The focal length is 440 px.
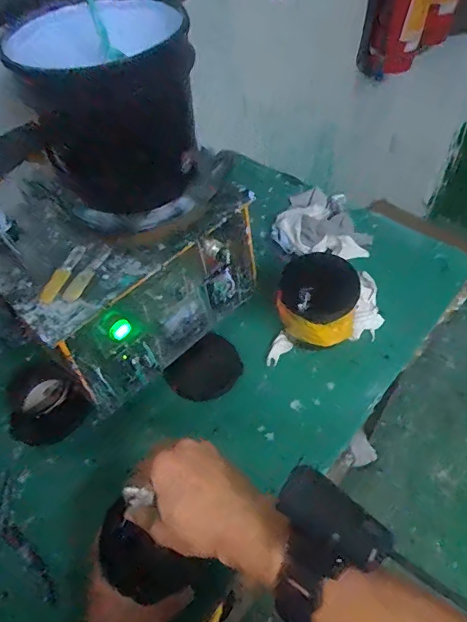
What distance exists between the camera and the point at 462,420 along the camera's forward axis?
1.504 m

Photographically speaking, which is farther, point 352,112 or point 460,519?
point 352,112

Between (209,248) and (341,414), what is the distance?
0.311 m

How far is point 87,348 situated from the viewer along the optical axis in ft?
1.783

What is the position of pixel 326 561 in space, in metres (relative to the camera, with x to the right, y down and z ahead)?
(0.057, 0.155, 0.270)

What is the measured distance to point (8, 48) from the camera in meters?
0.426

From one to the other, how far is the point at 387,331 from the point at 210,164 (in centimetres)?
40.5

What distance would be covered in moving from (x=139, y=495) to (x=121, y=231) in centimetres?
33.9

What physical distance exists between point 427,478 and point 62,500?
1.130 meters

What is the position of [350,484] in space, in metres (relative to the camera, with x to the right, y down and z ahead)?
(0.358, 0.531, 1.338)

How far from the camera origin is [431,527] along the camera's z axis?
129.4 cm

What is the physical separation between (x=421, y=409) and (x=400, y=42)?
1150 mm

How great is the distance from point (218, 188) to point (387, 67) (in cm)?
98.3

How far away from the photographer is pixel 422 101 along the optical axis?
5.270ft

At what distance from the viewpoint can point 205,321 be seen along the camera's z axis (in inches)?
27.88

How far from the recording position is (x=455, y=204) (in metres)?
1.826

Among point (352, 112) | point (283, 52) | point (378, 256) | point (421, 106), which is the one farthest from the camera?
point (421, 106)

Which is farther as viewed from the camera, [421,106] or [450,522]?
[421,106]

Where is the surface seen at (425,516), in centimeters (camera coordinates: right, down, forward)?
(57.3, 61.3, 130.2)

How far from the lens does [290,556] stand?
0.284m

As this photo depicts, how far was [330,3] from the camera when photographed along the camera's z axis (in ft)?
3.548

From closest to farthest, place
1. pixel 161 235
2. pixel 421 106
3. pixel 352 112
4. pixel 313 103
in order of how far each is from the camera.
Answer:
pixel 161 235, pixel 313 103, pixel 352 112, pixel 421 106

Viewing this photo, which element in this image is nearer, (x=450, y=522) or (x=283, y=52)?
(x=283, y=52)
